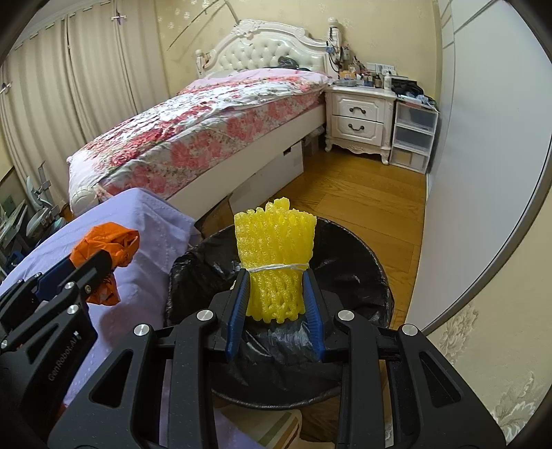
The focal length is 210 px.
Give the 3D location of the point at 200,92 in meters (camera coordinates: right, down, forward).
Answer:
(-0.683, -1.166, 1.564)

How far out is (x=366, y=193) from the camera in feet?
4.03

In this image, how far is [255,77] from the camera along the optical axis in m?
1.44

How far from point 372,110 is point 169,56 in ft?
9.55

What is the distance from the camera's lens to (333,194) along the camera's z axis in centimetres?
124.9

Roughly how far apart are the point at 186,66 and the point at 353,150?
2.68 meters

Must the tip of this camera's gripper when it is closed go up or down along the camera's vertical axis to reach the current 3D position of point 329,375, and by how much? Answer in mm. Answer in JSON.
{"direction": "down", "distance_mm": 130}

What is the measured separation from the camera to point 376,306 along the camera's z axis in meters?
0.21

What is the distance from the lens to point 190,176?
742mm

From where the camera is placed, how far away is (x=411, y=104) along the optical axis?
42.31 inches

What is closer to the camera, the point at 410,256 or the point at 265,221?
the point at 265,221

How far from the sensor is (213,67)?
2.04 meters

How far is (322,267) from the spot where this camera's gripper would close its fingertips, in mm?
204

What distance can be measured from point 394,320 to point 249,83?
169.2cm

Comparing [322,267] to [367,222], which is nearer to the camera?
[322,267]

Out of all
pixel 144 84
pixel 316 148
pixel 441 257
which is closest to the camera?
pixel 441 257

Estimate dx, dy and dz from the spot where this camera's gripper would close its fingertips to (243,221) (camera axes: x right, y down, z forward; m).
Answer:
(-0.022, -0.037, 0.001)

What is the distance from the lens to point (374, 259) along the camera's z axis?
0.24m

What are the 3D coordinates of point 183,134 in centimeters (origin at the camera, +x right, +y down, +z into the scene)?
(-33.1, -31.4, 65.6)

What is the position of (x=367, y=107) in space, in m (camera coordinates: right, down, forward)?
(0.639, -0.812, 1.245)

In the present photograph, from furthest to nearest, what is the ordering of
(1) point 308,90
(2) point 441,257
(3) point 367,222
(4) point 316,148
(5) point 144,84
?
(5) point 144,84
(4) point 316,148
(1) point 308,90
(3) point 367,222
(2) point 441,257

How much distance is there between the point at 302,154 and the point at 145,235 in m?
1.29

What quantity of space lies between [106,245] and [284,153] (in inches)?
47.33

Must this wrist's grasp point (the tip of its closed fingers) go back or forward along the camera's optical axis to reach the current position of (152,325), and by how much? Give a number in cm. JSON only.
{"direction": "forward", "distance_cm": 3.7}

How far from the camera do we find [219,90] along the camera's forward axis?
1.37m

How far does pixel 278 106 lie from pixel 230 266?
98.1cm

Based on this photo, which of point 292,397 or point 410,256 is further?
point 410,256
